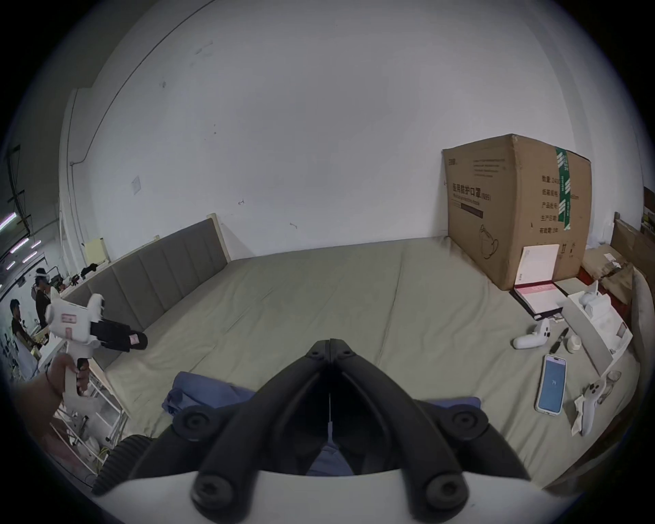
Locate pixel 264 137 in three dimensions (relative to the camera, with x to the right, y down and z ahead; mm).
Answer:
(-373, -746, 964)

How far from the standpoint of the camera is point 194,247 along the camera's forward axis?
1022 mm

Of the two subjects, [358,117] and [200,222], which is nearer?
[358,117]

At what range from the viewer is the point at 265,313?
2.091ft

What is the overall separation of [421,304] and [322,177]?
2.738 feet

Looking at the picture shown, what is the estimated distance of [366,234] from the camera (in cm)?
110.9

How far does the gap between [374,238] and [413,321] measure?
70.6 cm

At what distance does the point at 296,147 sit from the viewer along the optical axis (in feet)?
3.171

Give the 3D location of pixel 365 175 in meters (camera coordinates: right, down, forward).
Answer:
(0.205, -0.469, 0.973)

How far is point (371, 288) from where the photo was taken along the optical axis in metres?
0.661

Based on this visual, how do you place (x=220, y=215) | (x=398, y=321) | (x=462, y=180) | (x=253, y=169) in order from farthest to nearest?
(x=220, y=215)
(x=253, y=169)
(x=462, y=180)
(x=398, y=321)

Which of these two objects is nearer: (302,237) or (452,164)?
(452,164)

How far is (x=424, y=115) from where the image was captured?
2.484 feet

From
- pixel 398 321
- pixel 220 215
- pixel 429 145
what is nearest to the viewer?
pixel 398 321

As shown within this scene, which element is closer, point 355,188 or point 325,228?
point 355,188

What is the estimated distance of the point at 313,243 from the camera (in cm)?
119.5

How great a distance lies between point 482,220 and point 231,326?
100.6cm

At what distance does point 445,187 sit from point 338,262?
0.738 metres

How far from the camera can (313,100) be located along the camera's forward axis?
0.829 metres

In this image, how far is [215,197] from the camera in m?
1.181

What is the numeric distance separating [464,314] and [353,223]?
30.99 inches

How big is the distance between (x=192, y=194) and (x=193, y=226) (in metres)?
0.390

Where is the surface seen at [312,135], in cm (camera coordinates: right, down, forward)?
(-8.1, -69.9, 92.5)
